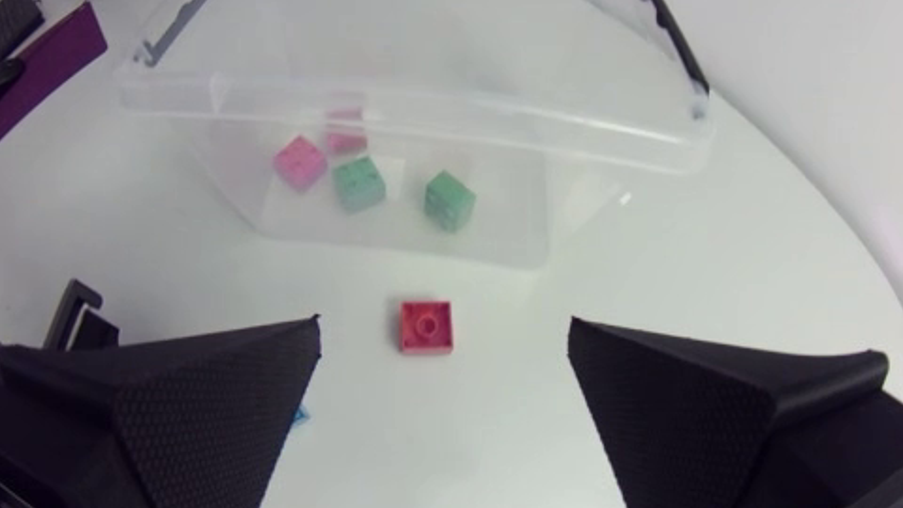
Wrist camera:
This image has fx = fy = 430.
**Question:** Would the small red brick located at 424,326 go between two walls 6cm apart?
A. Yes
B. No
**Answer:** A

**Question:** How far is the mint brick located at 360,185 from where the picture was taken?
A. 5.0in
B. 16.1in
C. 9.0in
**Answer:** C

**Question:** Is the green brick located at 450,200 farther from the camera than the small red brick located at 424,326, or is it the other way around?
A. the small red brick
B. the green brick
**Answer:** A

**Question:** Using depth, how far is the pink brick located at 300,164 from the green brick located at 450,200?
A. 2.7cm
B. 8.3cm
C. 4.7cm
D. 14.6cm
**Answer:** B

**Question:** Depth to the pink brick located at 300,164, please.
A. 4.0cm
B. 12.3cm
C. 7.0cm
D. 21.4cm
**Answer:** D

